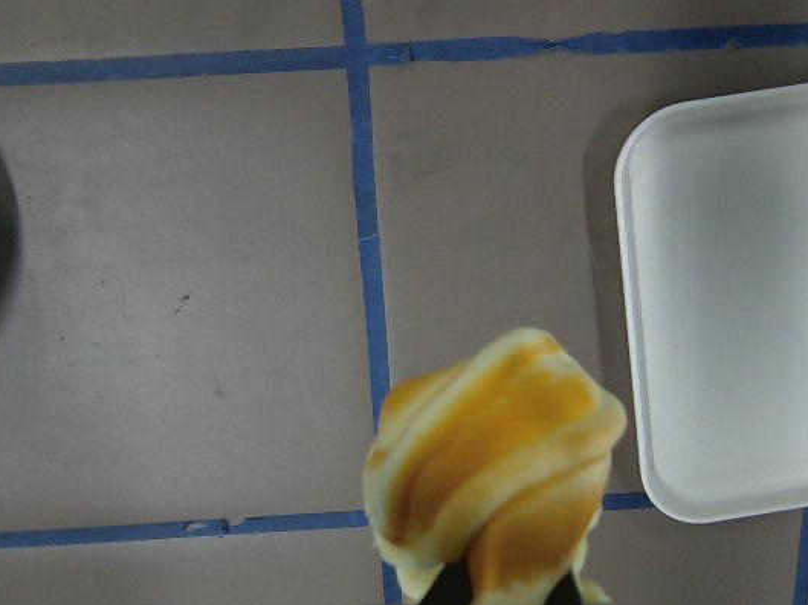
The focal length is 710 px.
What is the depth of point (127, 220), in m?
0.343
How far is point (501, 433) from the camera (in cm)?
13.9
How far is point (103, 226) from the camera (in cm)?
34.4
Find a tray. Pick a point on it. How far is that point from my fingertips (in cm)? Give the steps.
Where the fingertips would meet: pixel (501, 573), depth ≈ 16.0 cm
Tray: pixel (776, 207), depth ≈ 35.2 cm
Forward = object depth - fingertip depth = 35.2 - 16.0 = 19.2 cm
Right of the fingertips ≈ 15.1 cm
Down from the fingertips ≈ -11.3 cm
Straight-line distance = sqrt(forward^2 + right^2 + down^2) = sqrt(19.2^2 + 15.1^2 + (-11.3)^2) = 26.9 cm
